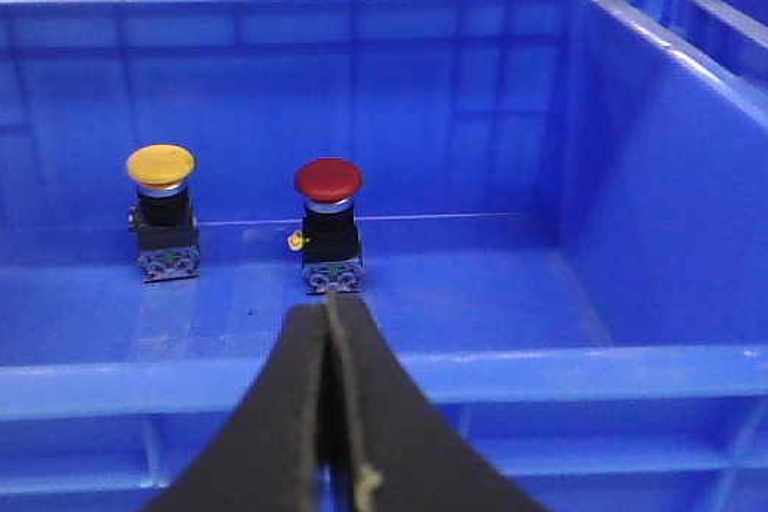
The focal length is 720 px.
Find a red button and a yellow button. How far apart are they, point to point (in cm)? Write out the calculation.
Red button: at (326, 179), depth ≈ 38.9 cm
Yellow button: at (162, 164), depth ≈ 40.4 cm
Difference across the image ≈ 9.2 cm
Depth difference = 40.4 − 38.9 = 1.5 cm
Straight-line distance = √(difference across the image² + depth difference²) = √(9.2² + 1.5²) = 9.3 cm
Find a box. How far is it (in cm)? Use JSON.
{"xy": [576, 199], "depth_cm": 42.2}
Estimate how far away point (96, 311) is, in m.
0.408
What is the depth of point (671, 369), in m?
0.163
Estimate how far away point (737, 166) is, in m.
0.278
